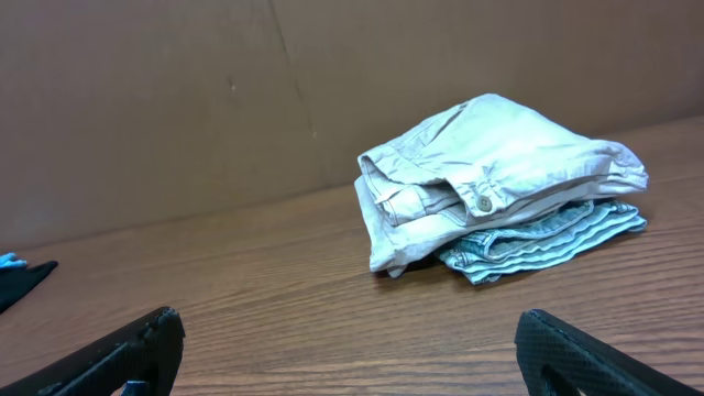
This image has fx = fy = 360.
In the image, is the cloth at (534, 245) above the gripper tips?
yes
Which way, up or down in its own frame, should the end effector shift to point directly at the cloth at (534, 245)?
down
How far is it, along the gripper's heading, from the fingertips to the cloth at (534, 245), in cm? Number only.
22.6
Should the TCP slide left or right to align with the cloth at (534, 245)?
right
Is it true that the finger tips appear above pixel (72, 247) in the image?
no
